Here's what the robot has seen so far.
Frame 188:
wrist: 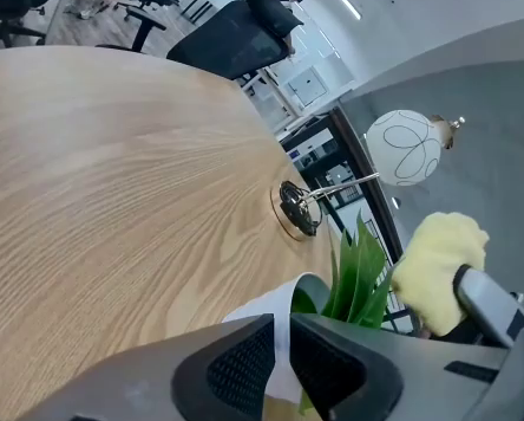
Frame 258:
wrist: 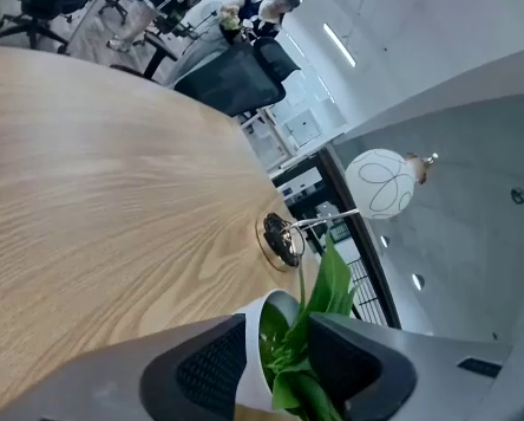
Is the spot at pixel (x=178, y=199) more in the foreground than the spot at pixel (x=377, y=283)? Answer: yep
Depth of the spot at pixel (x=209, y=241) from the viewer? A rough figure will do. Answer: 249mm
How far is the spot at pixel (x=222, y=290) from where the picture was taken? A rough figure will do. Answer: 220mm
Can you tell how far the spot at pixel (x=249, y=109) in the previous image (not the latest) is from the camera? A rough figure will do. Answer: 566mm
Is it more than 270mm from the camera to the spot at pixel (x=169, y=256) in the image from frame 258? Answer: nope
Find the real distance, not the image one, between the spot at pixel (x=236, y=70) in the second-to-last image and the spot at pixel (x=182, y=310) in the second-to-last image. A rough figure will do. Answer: 991mm
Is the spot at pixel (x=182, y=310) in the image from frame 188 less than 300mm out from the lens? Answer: yep
